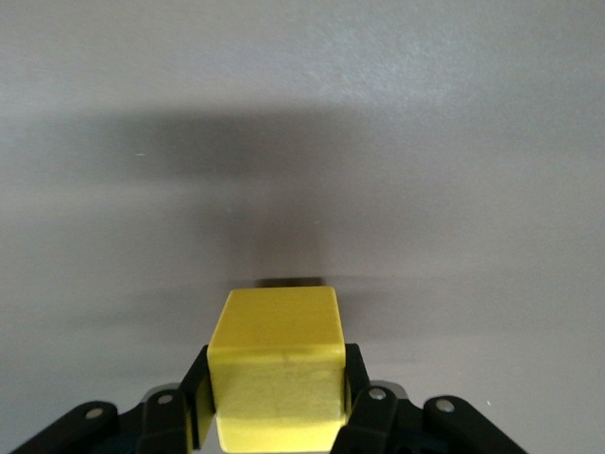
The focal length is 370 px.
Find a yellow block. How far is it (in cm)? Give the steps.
Location: (276, 349)
Opposite edges: (210, 371), (343, 368)
Size in pixels = sqrt((343 - 210)^2 + (371 - 368)^2) = 133 px
Physical size ≈ 4.7 cm
Depth = focal length * physical size / size in pixels = 370 * 4.7 / 133 = 13.1 cm
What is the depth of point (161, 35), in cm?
15.1
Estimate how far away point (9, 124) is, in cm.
16.2
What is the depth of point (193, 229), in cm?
17.7
